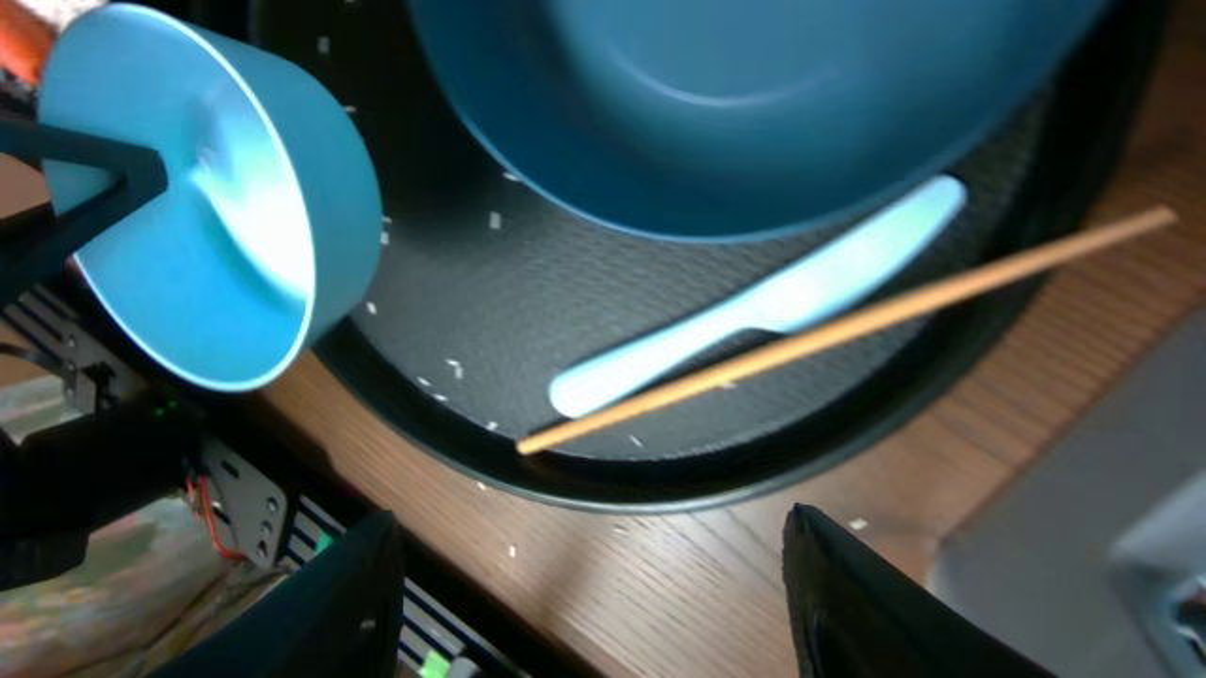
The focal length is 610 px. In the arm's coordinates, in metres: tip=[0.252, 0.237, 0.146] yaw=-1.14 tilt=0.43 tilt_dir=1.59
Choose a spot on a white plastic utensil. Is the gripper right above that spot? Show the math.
White plastic utensil: pixel (756, 309)
Where the gripper would land: (755, 335)
Offset right in the picture ≈ 0.000 m
Offset up in the picture ≈ 0.010 m
Picture right, in the arm's axes = (cos(yaw), sin(yaw)) = (cos(-1.14), sin(-1.14)) = (0.418, -0.909)
Picture up, in the arm's axes = (-sin(yaw), cos(yaw)) = (0.909, 0.418)
Move = offset right × picture right + offset up × picture up = 0.000 × (0.418, -0.909) + 0.010 × (0.909, 0.418) = (0.009, 0.004) m
Goal = tip + move = (0.252, 0.237) + (0.009, 0.004) = (0.261, 0.241) m
Distance to move = √(0.009² + 0.004²) = 0.010 m
Lined up (within 0.02 m)? 0.010 < 0.02, so yes
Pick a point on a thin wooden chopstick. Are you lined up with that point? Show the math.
Thin wooden chopstick: pixel (850, 322)
Where the gripper would land: (755, 335)
Offset right in the picture ≈ 0.032 m
Offset up in the picture ≈ 0.010 m
Picture right, in the arm's axes = (cos(yaw), sin(yaw)) = (cos(-1.14), sin(-1.14)) = (0.418, -0.909)
Picture up, in the arm's axes = (-sin(yaw), cos(yaw)) = (0.909, 0.418)
Move = offset right × picture right + offset up × picture up = 0.032 × (0.418, -0.909) + 0.010 × (0.909, 0.418) = (0.022, -0.025) m
Goal = tip + move = (0.252, 0.237) + (0.022, -0.025) = (0.274, 0.212) m
Distance to move = √(0.022² + (-0.025)²) = 0.033 m
Lined up (within 0.02 m)? 0.033 ≥ 0.02, so no
